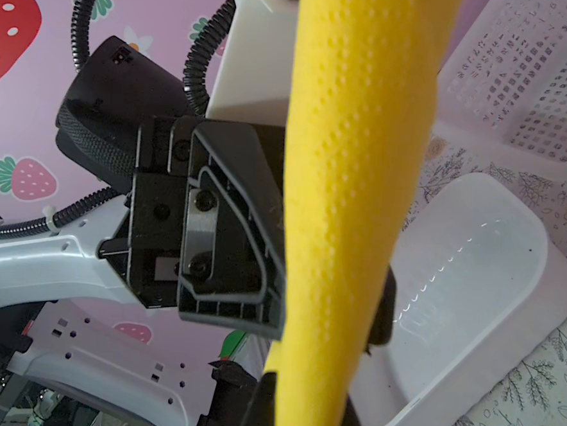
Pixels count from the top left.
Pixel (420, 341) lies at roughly 48.8 centimeters from the camera.
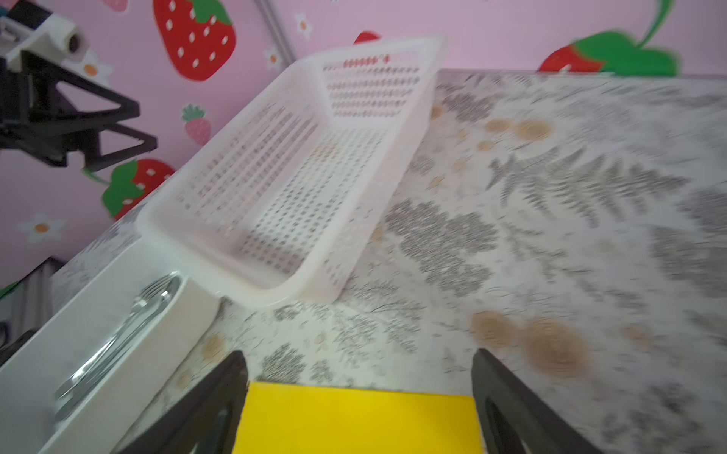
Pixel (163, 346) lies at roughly 26.4 centimeters from the camera.
